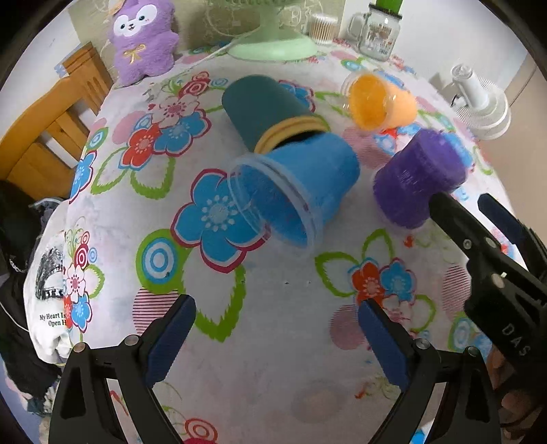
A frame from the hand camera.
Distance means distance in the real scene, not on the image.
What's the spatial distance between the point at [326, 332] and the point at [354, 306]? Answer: approximately 0.031 meters
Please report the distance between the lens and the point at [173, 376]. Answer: approximately 0.132 meters
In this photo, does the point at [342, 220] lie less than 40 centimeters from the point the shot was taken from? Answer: yep
